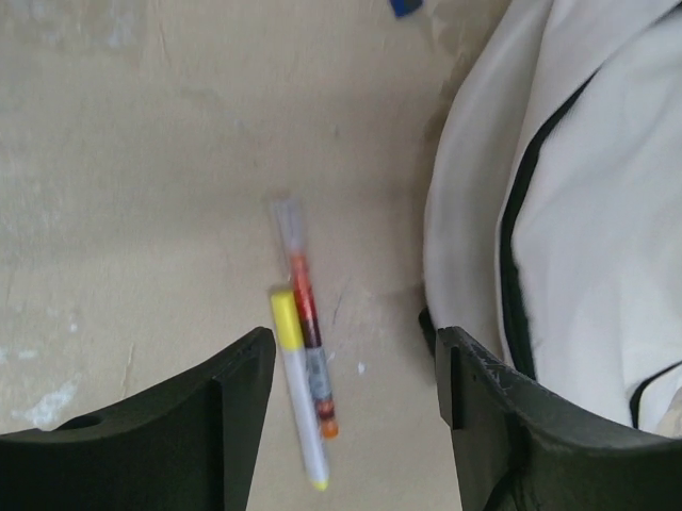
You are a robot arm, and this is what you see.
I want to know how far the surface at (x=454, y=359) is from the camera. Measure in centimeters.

The camera is 12.5 centimeters from the surface at (x=454, y=359).

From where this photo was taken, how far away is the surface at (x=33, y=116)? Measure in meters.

The surface at (x=33, y=116) sits about 0.205 meters away.

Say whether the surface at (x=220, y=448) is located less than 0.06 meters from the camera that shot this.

No

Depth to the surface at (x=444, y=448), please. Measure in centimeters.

Its depth is about 30.9 centimeters.

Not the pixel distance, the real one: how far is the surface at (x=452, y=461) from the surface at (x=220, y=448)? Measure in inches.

approx 10.2 inches

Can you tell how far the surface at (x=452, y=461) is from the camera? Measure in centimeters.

31.3 centimeters, roughly.

